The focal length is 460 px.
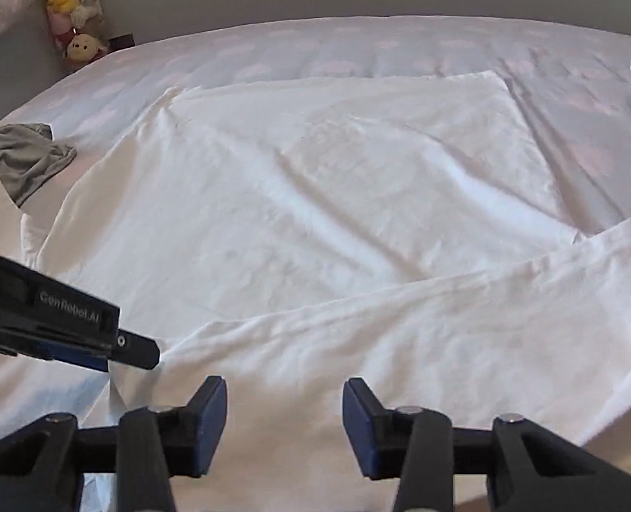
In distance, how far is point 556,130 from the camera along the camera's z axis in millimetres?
480

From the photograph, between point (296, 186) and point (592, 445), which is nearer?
point (592, 445)

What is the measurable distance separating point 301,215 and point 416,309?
0.14 m

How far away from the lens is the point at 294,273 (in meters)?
0.33

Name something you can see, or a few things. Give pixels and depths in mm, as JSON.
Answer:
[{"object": "folded sleeve", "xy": [419, 343], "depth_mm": 266}]

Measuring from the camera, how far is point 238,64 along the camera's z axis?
79.4 cm

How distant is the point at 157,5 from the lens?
1.83 m

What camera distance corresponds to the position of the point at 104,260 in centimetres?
37.0

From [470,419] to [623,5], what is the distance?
6.988ft

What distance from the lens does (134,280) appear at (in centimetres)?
34.5

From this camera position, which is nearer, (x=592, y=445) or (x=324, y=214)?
(x=592, y=445)

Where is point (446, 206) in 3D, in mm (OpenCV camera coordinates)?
(109, -42, 380)

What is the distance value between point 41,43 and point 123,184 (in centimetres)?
182.8

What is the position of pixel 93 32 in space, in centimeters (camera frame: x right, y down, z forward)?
(-100.9, -105.5, 181.7)

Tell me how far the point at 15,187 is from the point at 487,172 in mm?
538

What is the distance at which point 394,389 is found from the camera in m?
0.24

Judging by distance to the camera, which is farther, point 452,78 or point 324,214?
point 452,78

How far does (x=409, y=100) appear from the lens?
56.5 cm
